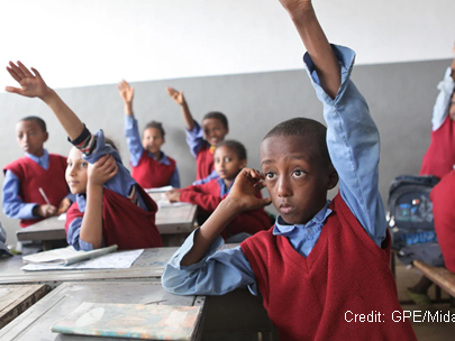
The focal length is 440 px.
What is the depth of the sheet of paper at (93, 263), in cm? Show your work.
Opposite edges: (21, 268), (138, 258)
True span ~ 37.4 cm
Span in the image = sqrt((138 - 21)**2 + (268 - 258)**2) = 117 px
Distance from the camera = focal length * true span / span in the image = 440 * 37.4 / 117 = 140.6 cm
